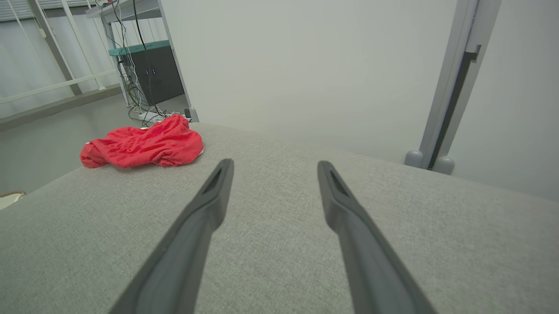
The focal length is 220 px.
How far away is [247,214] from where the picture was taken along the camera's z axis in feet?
0.815

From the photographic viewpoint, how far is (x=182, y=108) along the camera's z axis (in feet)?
5.802

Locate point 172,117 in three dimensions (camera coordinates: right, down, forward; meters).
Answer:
(-0.218, -0.076, 0.438)

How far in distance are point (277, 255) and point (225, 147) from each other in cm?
25.6

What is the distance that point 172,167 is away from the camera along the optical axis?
0.358 meters

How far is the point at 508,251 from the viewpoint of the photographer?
0.597 ft

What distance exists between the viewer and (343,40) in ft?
1.727

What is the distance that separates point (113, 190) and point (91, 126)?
191.1 cm

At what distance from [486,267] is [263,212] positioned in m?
0.214

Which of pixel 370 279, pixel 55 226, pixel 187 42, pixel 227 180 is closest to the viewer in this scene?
pixel 370 279

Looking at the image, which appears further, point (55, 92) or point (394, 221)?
point (55, 92)

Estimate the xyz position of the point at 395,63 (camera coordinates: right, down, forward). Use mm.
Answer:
(277, -213, 487)

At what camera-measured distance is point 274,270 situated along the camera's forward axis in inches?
7.45

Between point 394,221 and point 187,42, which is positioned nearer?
point 394,221

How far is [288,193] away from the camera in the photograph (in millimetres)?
274

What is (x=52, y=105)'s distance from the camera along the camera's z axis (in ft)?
7.180

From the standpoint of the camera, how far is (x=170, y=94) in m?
2.016

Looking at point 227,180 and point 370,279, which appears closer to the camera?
point 370,279

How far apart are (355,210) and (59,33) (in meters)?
3.257

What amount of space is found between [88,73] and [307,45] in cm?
291.4

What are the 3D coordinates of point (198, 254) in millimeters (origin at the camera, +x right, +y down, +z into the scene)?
(-25, 31, 66)

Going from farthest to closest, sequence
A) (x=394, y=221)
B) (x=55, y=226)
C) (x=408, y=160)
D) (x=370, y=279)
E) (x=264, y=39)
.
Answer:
(x=264, y=39) > (x=408, y=160) > (x=55, y=226) > (x=394, y=221) > (x=370, y=279)

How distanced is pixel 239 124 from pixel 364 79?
54.6 cm
